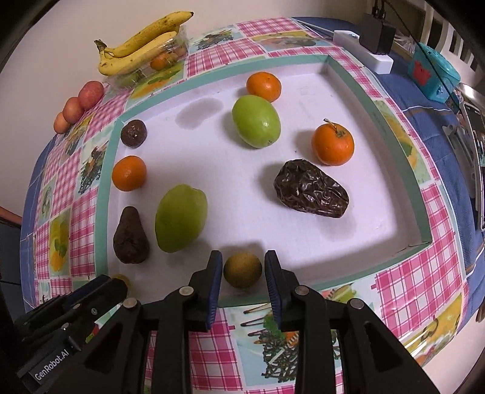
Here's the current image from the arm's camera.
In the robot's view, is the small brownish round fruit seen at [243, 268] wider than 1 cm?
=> Yes.
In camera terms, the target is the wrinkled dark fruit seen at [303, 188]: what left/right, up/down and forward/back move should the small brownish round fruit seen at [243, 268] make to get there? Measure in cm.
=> 3.8 cm right / 5.2 cm up / 0.4 cm back.
